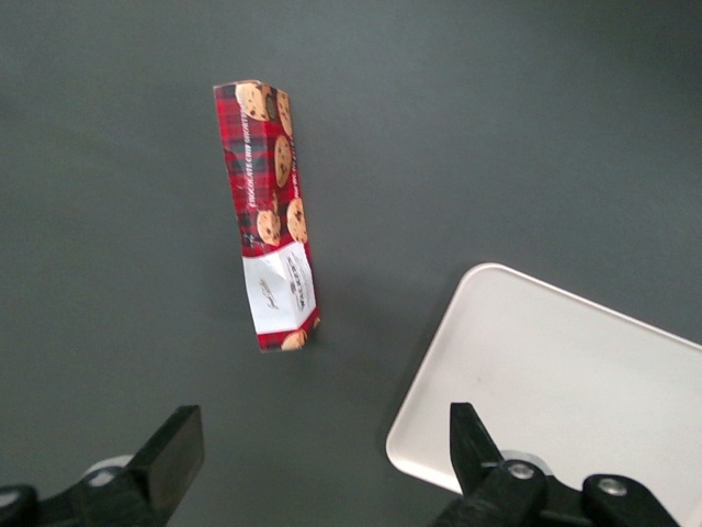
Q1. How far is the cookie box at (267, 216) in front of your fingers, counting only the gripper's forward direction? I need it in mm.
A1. approximately 219 mm

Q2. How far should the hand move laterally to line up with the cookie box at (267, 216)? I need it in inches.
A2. 2.4 in left

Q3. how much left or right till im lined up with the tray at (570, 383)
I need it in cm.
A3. 25.7 cm right

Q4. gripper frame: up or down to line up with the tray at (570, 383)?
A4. down

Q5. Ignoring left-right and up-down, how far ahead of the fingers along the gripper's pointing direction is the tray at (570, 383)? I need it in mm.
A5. approximately 294 mm

